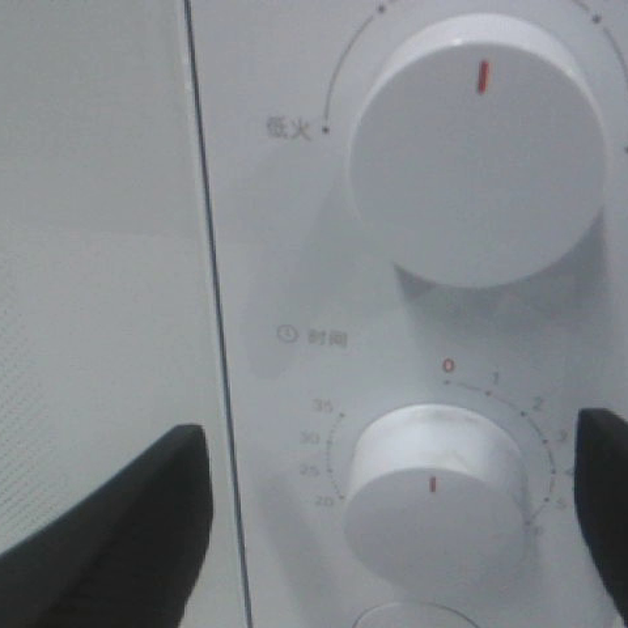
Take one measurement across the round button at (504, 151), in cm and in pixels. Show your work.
Actual size ≈ 3.4 cm
Opposite edges: (348, 151), (606, 151)
Apparent size = 606 − 348 = 258 px
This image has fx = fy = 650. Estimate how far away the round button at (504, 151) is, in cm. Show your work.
Distance from the camera = focal length × actual size / apparent size = 650 × 3.4 / 258 = 8.6 cm
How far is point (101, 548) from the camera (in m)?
0.082
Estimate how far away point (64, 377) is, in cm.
13.9
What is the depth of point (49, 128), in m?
0.112
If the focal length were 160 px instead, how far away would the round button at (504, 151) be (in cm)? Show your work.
Distance from the camera = focal length × actual size / apparent size = 160 × 3.4 / 258 = 2.1 cm
